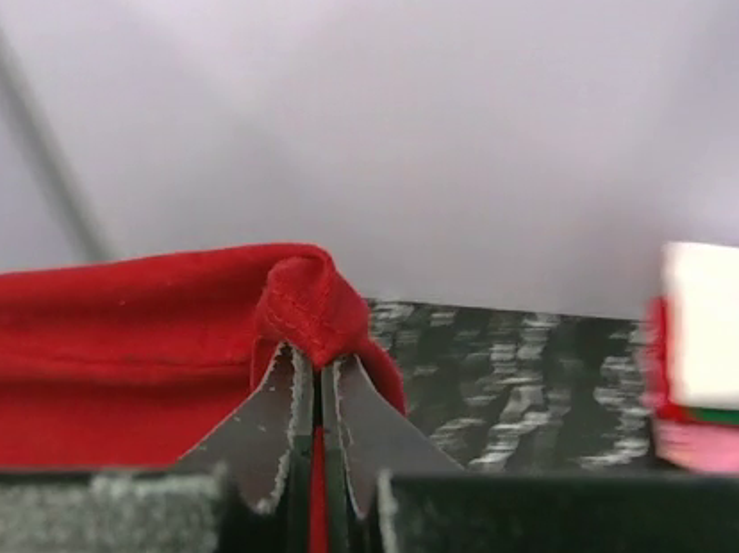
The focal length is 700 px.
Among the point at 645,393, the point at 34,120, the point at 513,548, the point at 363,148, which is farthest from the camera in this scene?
the point at 34,120

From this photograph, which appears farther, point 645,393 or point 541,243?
point 541,243

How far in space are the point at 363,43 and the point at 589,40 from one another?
244mm

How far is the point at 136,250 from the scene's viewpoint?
1219mm

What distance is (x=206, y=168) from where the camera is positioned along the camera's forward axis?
39.91 inches

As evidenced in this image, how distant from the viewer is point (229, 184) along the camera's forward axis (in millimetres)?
1022

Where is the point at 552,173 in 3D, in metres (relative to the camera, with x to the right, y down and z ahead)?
(0.211, -0.119, 0.822)

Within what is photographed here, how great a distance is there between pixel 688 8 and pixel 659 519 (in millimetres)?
726

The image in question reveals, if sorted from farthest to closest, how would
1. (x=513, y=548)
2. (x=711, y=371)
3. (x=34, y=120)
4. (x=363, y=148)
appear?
(x=34, y=120) > (x=363, y=148) > (x=711, y=371) > (x=513, y=548)

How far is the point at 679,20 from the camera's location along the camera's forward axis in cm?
66.1

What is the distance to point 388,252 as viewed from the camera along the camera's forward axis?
1005 mm

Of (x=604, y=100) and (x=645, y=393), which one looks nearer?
(x=604, y=100)

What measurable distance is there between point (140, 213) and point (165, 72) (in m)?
0.302

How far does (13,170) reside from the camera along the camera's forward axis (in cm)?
102.6

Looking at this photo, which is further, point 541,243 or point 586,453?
point 541,243

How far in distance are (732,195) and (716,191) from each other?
16mm

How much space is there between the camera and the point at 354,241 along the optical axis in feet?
3.330

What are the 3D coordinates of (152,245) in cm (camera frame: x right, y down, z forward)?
(-37.8, -5.5, 119.3)

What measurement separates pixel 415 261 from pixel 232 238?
303 millimetres

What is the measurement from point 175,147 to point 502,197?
1.562 feet

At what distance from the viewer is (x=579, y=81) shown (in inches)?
28.92

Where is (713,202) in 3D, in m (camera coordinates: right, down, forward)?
(0.372, -0.081, 0.778)

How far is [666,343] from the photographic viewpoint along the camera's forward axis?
76.8 centimetres
